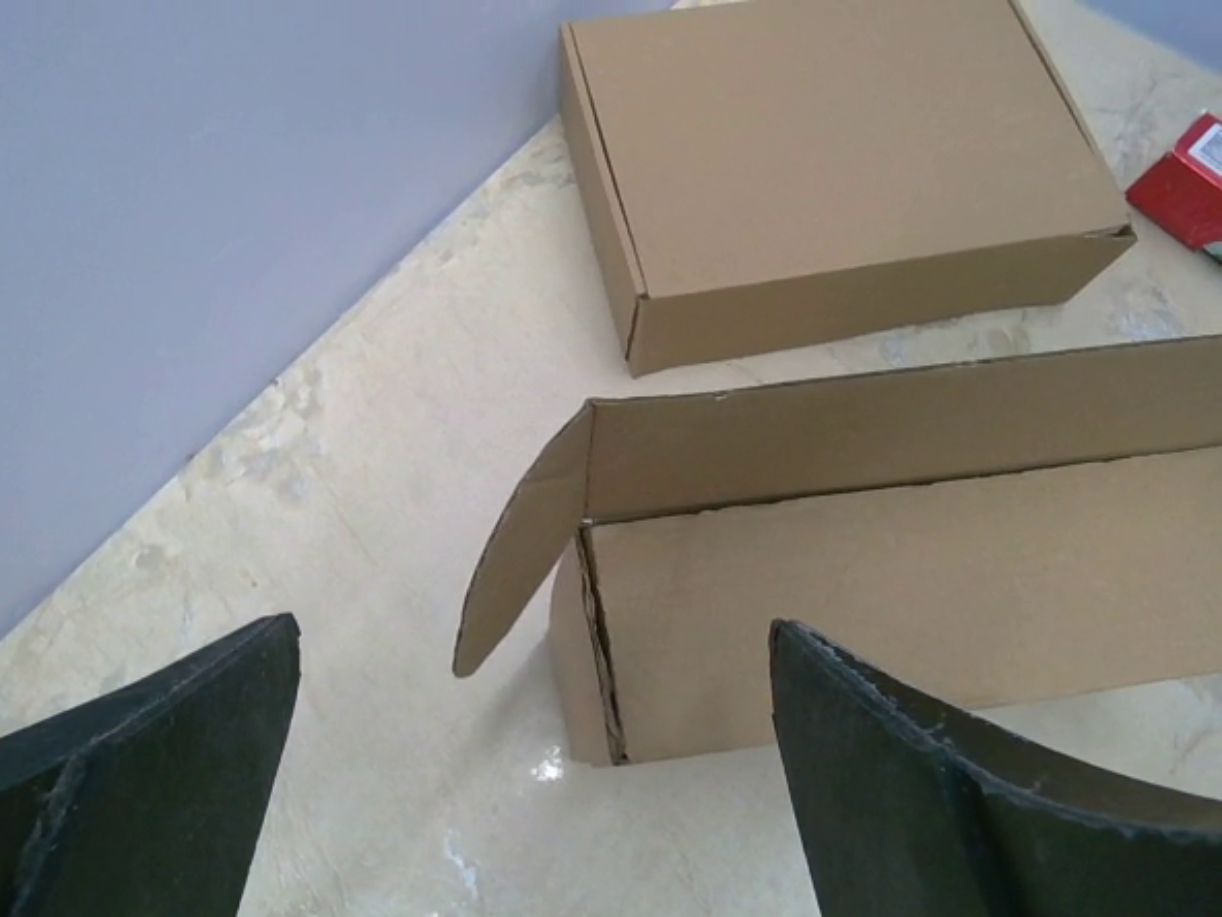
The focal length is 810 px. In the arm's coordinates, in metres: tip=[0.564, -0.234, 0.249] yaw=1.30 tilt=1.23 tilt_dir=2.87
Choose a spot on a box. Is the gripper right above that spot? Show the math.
Box: at (806, 170)
Spot straight below the gripper: (547, 751)
Offset right in the image ≈ 0.129 m
Offset up in the image ≈ 0.275 m
Image right, in the arm's axes = (cos(yaw), sin(yaw)) = (cos(1.30), sin(1.30)) = (0.267, 0.964)
Image up, in the arm's axes = (-sin(yaw), cos(yaw)) = (-0.964, 0.267)
Move = offset right × image right + offset up × image up = 0.129 × (0.267, 0.964) + 0.275 × (-0.964, 0.267) = (-0.231, 0.198) m
Target = tip + move = (0.564, -0.234) + (-0.231, 0.198) = (0.333, -0.036) m
Length of the move = √((-0.231)² + 0.198²) = 0.304 m
Lined up (within 0.02 m)? 0.304 ≥ 0.02, so no
